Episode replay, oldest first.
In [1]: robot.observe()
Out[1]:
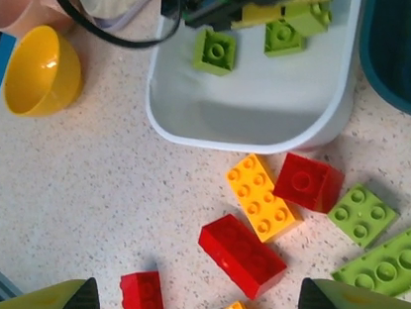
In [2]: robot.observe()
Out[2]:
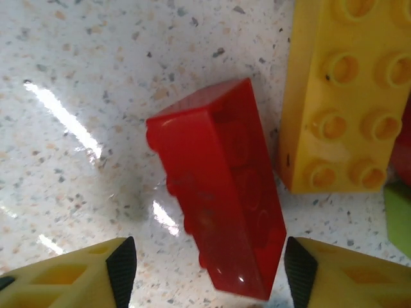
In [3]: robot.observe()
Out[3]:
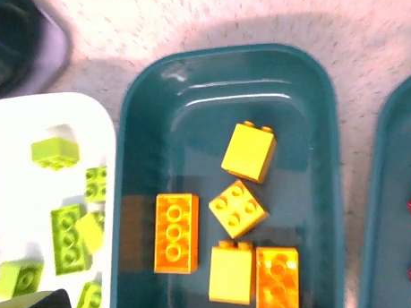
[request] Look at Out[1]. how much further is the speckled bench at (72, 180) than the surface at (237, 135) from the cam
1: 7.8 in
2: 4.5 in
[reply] 2
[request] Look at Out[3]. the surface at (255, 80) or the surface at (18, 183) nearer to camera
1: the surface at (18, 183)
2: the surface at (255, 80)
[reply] 2
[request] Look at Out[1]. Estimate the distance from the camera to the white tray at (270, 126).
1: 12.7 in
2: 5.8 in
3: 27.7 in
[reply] 1
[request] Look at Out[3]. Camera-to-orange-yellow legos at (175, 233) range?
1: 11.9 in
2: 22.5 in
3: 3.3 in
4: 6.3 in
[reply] 1
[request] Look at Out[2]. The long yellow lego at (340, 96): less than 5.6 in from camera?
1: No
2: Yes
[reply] 2
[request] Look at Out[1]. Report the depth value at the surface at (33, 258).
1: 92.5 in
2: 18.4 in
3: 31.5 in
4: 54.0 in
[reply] 2
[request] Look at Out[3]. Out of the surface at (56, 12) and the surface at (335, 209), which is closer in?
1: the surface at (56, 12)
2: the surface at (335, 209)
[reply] 2
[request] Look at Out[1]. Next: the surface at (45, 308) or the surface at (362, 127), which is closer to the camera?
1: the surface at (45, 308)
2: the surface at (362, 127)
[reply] 1
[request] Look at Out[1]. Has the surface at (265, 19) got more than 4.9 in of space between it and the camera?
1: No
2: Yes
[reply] 2
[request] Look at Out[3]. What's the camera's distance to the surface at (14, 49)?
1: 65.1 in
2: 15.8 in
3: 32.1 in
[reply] 2
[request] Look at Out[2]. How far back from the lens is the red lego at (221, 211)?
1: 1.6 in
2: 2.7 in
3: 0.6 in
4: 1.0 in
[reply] 2
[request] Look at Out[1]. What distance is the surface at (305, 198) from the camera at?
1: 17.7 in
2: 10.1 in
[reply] 2
